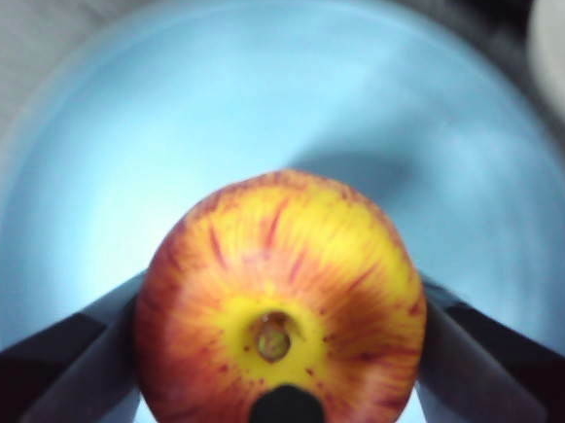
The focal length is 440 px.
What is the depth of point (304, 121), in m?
0.163
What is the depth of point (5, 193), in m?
0.156
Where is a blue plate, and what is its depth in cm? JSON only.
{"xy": [224, 85], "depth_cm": 16.4}
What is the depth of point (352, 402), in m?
0.087
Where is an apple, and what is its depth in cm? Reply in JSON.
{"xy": [284, 282], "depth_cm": 8.6}
